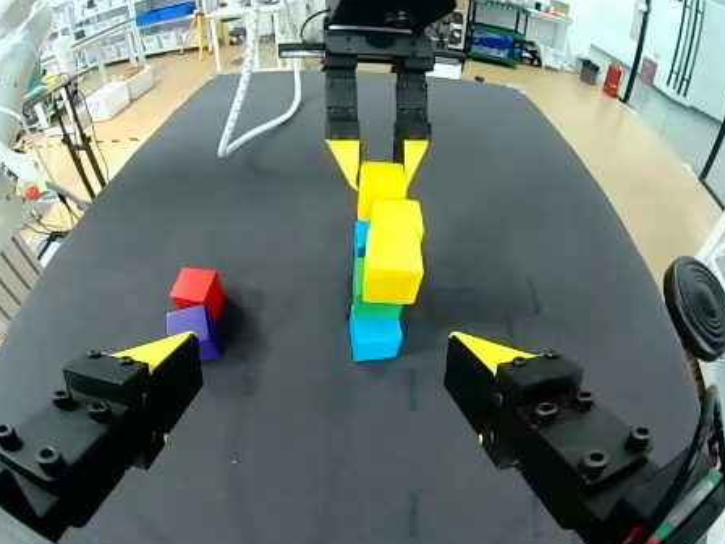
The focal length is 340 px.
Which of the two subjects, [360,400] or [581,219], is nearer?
[360,400]

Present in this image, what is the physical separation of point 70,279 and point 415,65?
14.70 inches

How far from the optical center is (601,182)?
1768 mm

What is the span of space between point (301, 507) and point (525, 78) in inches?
155.89

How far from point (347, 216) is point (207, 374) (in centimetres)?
19.7

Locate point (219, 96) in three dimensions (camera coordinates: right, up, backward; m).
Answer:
(-0.259, 0.313, -0.521)

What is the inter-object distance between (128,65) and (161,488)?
4.874 m

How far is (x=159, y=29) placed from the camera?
301.6cm

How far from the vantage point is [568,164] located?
1.396ft

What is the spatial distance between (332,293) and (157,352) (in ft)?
0.638

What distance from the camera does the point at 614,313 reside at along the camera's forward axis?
264 mm

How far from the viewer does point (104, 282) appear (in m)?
0.258

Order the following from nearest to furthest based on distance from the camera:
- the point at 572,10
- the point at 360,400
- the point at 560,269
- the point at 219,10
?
the point at 360,400 → the point at 560,269 → the point at 219,10 → the point at 572,10

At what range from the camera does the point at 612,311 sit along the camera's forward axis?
266mm

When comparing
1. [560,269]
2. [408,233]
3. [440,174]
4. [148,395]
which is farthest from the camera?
[440,174]

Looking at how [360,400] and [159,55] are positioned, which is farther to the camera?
[159,55]

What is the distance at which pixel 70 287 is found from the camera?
0.814 ft

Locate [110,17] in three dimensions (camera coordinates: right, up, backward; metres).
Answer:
(-3.432, 3.344, -2.705)

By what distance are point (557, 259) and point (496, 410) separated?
28.4 cm

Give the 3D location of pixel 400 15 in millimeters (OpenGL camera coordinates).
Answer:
(27, 152, -163)

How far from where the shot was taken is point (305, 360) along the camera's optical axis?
0.237 meters

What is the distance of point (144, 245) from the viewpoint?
292 millimetres

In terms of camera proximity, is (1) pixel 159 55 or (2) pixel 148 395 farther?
(1) pixel 159 55
